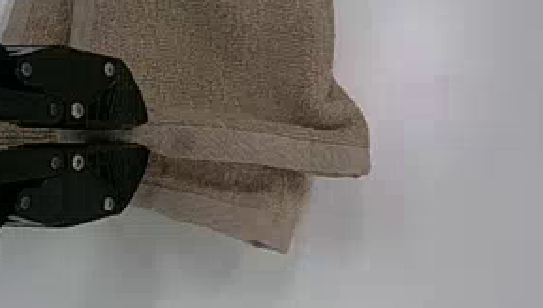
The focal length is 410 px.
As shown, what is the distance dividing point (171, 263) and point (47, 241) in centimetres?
6.0

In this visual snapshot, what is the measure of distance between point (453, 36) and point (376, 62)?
0.300ft

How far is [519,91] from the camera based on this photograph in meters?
0.35

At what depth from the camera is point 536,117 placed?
352 mm

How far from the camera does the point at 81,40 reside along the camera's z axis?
8.98 inches

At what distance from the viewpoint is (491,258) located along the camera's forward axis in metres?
0.30

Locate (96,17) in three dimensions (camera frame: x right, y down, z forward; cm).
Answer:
(-9.9, -7.7, 22.9)

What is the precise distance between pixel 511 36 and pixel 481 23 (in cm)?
3.8

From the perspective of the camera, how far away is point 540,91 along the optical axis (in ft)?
1.19

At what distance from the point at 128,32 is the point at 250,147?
101 millimetres

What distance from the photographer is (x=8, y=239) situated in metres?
0.19

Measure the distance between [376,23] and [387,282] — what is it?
188 millimetres

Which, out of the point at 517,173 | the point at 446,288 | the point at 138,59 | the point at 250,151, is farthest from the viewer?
the point at 517,173

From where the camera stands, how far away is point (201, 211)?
0.721 ft

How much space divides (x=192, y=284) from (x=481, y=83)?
28.0 centimetres

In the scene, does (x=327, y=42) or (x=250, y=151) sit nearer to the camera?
(x=250, y=151)

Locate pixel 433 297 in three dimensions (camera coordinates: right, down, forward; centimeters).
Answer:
(10.8, 9.6, 27.2)

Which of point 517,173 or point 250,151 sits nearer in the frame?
point 250,151

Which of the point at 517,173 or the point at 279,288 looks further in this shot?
the point at 517,173

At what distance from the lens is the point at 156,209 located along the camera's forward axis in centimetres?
21.6

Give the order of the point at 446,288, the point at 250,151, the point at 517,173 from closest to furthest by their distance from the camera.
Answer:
1. the point at 250,151
2. the point at 446,288
3. the point at 517,173

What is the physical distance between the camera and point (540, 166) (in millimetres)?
340

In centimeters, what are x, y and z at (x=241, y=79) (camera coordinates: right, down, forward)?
(-1.8, -4.4, 24.1)
